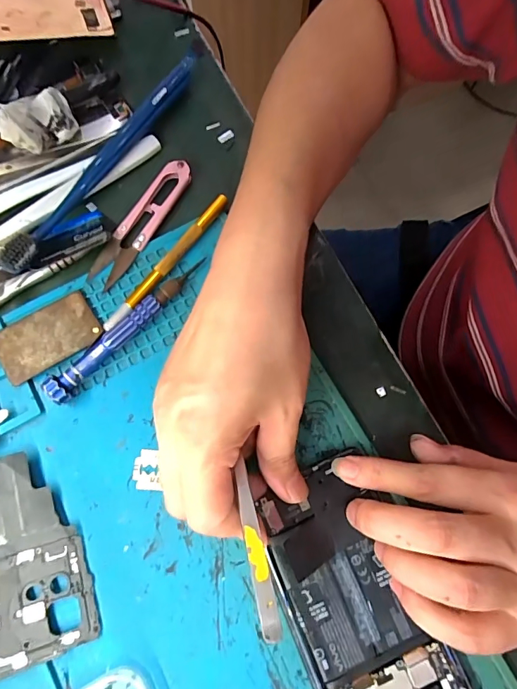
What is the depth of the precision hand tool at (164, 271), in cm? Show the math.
Edge pixels: (226, 197), (107, 331)
Actual span across the view ~ 11.5 cm
Span in pixels = sqrt((226 - 107)**2 + (331 - 197)**2) = 179 px
Focal length ~ 420 px
Distance = focal length * actual span / span in pixels = 420 * 11.5 / 179 = 27.0 cm
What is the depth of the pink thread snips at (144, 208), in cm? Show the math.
Edge pixels: (180, 160), (89, 280)
Actual span across the view ~ 10.0 cm
Span in pixels = sqrt((180 - 89)**2 + (280 - 160)**2) = 151 px
Distance = focal length * actual span / span in pixels = 420 * 10.0 / 151 = 27.8 cm
